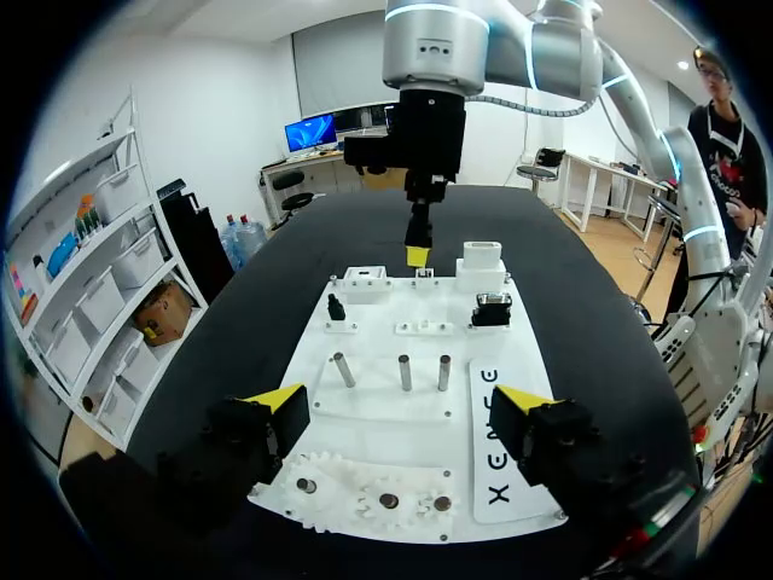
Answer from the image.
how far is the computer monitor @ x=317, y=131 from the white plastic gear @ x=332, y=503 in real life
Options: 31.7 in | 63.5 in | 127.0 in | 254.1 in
127.0 in

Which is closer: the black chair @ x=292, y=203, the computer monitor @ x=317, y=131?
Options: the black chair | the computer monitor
the black chair

